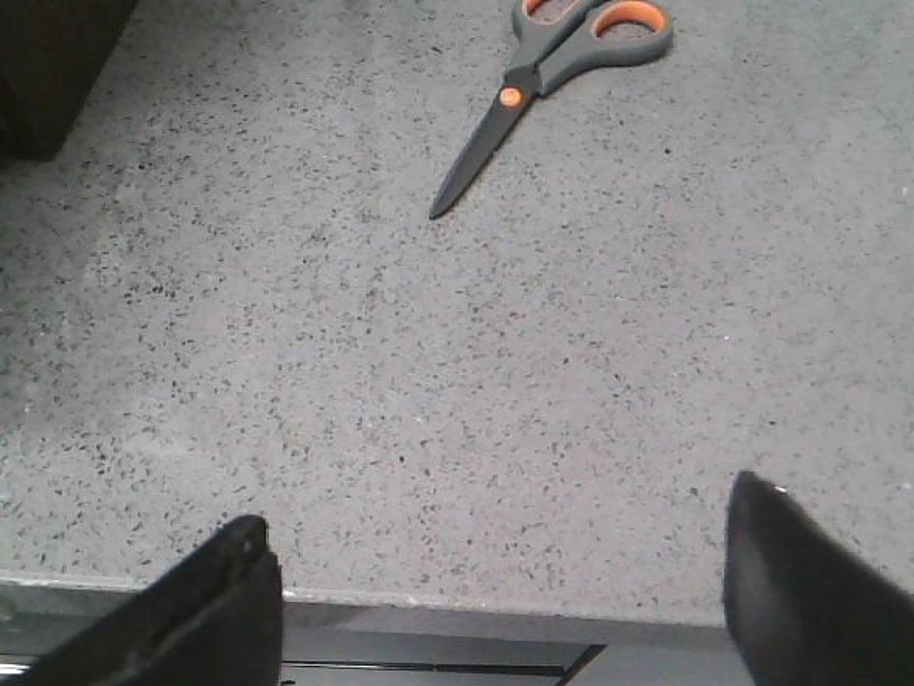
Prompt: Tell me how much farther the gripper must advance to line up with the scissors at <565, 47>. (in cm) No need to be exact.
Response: 32 cm

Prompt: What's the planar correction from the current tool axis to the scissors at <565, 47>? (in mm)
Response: right 31 mm, up 80 mm

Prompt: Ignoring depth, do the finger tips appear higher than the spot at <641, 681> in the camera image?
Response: yes

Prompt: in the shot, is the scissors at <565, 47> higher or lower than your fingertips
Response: higher

